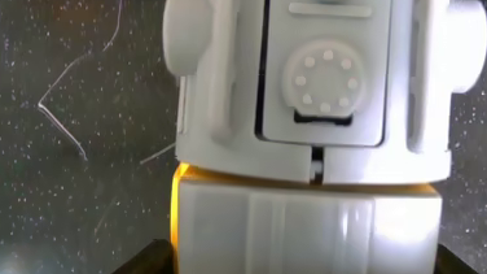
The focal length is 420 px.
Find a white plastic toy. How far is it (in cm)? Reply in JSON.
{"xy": [314, 103], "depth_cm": 7.0}
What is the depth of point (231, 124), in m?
0.073
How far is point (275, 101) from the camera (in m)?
0.071
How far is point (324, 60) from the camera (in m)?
0.069
